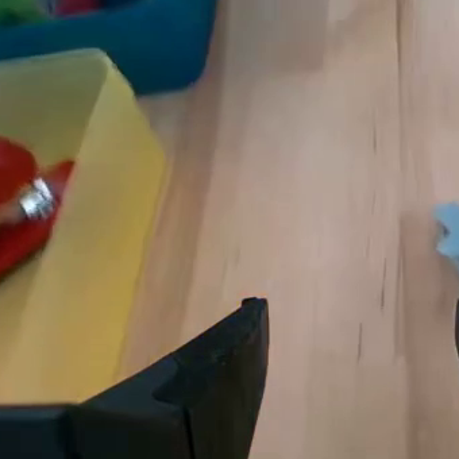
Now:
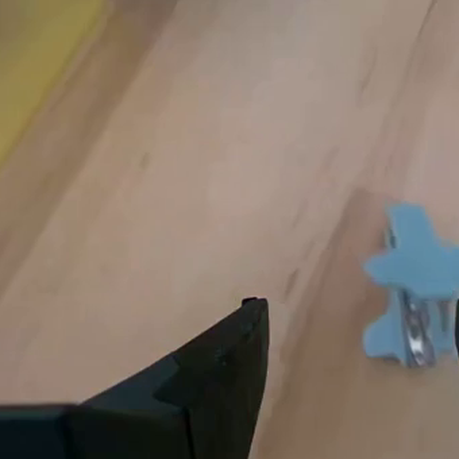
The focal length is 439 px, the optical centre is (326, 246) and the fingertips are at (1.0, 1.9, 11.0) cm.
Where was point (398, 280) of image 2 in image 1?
out of view
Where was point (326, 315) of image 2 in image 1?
[417, 308]
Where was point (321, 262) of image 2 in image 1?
[399, 271]
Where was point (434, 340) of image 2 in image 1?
out of view
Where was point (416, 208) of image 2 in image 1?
[451, 203]
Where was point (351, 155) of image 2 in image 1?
[387, 189]
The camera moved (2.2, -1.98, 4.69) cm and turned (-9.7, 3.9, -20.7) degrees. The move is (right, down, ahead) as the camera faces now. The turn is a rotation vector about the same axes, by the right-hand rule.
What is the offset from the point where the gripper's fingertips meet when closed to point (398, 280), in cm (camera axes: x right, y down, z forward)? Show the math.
Same point in image 1: out of view, so can't triangulate
Depth ≈ 12.0 cm
Right of the camera = (x - centre x) × depth / focal length = (398 - 326) × 12.0 / 439 = 2.0 cm
Down from the camera = (y - centre y) × depth / focal length = (280 - 246) × 12.0 / 439 = 0.9 cm
Offset = (right, down, depth) - fingertips = (2.0, 0.9, 12.0) - (1.0, 1.9, 11.0) = (1.0, -1.0, 1.0) cm
Between the fingers? maybe
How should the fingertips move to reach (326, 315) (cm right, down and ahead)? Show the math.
Same point in image 1: (417, 308)
Lens distortion: small
With the camera's turn undone = (417, 308) rotated by (9.7, -3.9, 20.7) degrees = (372, 257)
Parallax in y = 257 - 315 = -58 px
Pixels from centre = 257 - 246 = 11 px
Depth = (focal length × move down - pixels from centre × move ahead) / parallax = (439 × (-1.98) - 11 × 4.69) / (-58) = (-869.22 - 51.59) / (-58) = -920.81 / (-58) = 15.9 cm
Right of the camera = (x - centre x) × depth / focal length = (326 - 326) × 15.9 / 439 = 0.0 cm
Down from the camera = (y - centre y) × depth / focal length = (315 - 246) × 15.9 / 439 = 2.5 cm
Offset = (right, down, depth) - fingertips = (0.0, 2.5, 15.9) - (1.0, 1.9, 11.0) = (-1.0, 0.6, 4.9) cm
Between the fingers? no
